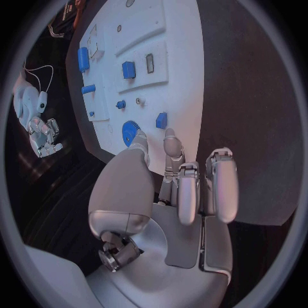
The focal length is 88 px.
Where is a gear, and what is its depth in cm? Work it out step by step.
Location: (131, 133)
Opposite edges: (123, 140), (134, 122)
Apparent span = sqrt((134 - 123)^2 + (140 - 122)^2) = 21 px
True span: about 4.7 cm
Distance = focal length * true span / apparent span = 88 * 4.7 / 21 = 19.7 cm
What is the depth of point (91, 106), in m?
0.236
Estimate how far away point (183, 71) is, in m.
0.100
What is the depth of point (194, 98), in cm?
11.1
